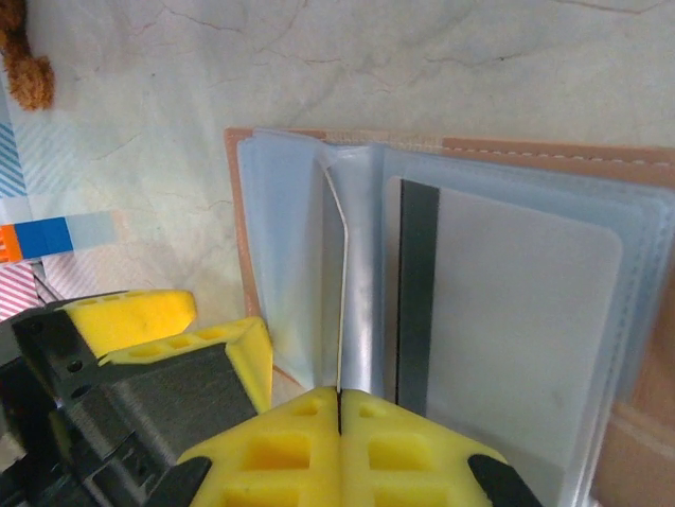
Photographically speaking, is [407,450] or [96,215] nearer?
[407,450]

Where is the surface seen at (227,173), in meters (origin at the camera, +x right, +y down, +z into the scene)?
(-0.048, -0.035, 0.181)

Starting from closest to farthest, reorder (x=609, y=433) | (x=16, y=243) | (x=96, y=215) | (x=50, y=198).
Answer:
(x=609, y=433) < (x=96, y=215) < (x=16, y=243) < (x=50, y=198)

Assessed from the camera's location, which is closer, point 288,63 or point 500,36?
point 500,36

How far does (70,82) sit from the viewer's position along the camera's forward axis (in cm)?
28.9

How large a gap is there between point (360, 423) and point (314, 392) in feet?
0.054

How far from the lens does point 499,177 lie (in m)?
0.100

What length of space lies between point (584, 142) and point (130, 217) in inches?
10.20

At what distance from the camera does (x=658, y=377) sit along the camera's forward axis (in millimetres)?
84

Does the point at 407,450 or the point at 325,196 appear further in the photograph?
the point at 325,196

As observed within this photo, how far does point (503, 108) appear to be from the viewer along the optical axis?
0.098 meters

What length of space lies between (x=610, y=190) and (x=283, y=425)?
80 mm

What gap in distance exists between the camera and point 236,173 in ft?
0.576

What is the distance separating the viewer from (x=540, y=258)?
0.312 feet

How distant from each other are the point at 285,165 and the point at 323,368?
0.241 feet

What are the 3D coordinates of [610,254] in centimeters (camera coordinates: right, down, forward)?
(5.6, 0.0, 8.5)

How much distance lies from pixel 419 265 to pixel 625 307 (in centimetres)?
4.9

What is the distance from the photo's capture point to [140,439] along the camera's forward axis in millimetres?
123

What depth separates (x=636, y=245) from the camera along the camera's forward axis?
8.2cm

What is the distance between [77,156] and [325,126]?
0.862ft

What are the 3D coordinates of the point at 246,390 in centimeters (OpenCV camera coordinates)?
(-3.1, 4.7, 14.3)

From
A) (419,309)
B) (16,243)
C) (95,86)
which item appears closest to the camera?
(419,309)

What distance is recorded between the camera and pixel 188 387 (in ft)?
0.422
